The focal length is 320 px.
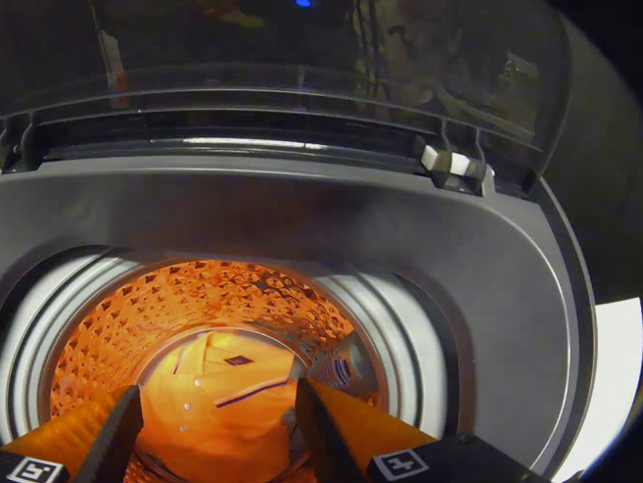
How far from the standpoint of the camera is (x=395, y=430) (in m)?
0.10

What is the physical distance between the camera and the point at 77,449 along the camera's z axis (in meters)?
0.06

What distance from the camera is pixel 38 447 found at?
0.164 feet

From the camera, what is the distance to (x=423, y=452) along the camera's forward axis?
7.4 cm
